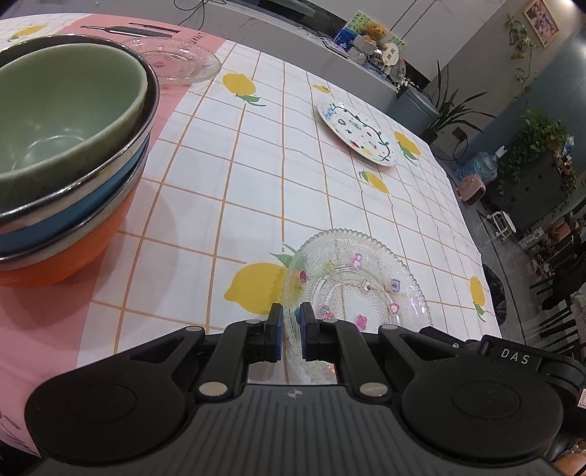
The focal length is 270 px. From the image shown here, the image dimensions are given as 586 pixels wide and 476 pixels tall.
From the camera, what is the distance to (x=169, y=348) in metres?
0.081

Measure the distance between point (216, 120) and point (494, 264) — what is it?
2080 mm

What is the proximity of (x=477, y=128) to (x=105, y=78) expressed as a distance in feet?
6.053

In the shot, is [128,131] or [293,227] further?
[293,227]

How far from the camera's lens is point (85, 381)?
5.1 cm

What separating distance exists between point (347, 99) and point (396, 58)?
132.7cm

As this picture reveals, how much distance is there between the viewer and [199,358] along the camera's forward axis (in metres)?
0.084

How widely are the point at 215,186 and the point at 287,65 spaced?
0.360 metres

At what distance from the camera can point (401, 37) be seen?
1234mm

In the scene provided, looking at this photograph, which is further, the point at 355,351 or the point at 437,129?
the point at 437,129

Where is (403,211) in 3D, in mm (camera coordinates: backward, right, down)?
(-324, 138, -42)

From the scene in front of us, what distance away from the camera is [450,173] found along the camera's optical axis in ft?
6.683

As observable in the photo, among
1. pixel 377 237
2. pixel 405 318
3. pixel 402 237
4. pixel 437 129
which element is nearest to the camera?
pixel 405 318

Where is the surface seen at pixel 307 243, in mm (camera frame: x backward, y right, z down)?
(-203, 10, -1)

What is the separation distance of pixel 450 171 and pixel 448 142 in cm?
25.3

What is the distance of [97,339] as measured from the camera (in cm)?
10.7

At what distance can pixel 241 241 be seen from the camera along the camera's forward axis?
0.607ft

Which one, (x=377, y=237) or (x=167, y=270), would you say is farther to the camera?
(x=377, y=237)

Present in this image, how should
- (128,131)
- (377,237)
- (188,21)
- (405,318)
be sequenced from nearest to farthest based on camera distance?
(128,131)
(405,318)
(377,237)
(188,21)

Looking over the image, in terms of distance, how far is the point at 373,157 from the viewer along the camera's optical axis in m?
0.347

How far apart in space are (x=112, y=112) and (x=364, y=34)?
168.5cm

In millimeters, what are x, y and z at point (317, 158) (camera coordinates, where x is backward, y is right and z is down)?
(-288, 26, -95)

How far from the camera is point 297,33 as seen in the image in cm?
109.5
